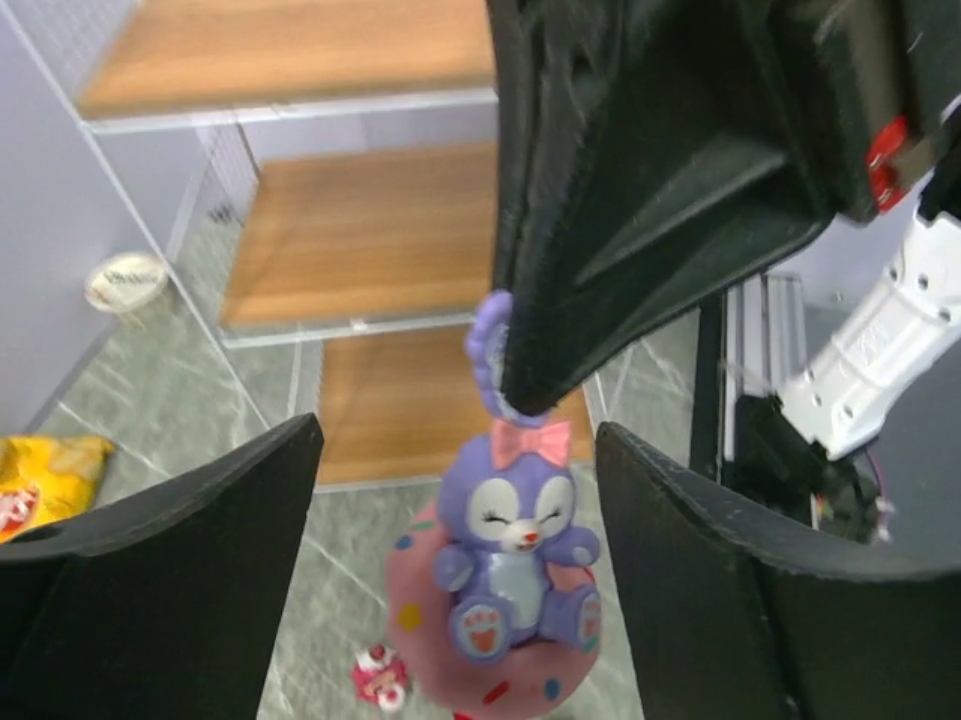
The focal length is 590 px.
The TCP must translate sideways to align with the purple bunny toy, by 1.3 cm to the right.
